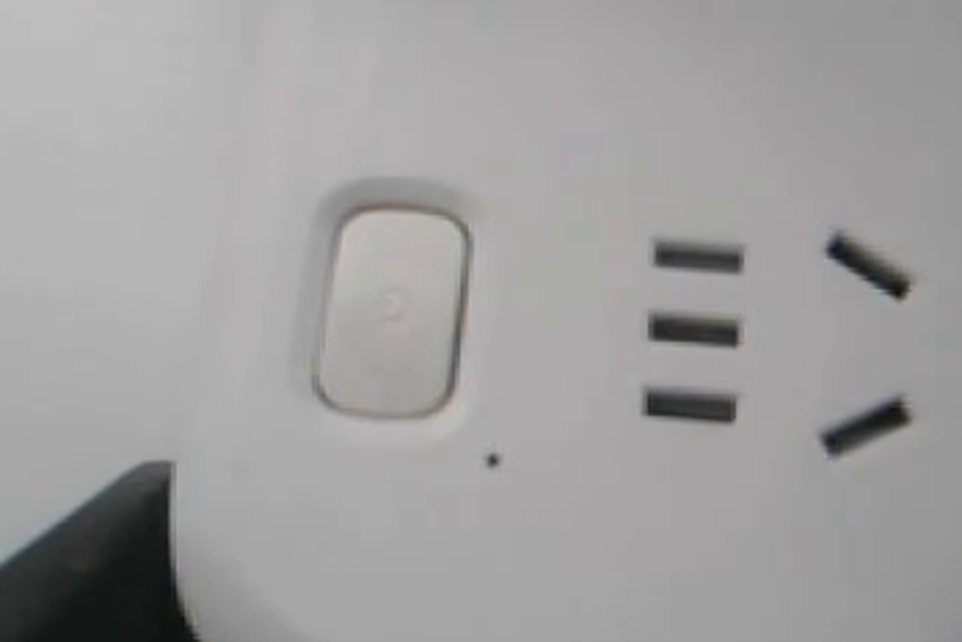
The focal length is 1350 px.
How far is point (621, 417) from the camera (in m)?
0.099
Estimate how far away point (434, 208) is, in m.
0.104
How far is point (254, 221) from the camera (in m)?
0.104
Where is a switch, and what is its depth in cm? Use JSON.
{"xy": [392, 315], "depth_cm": 10.1}
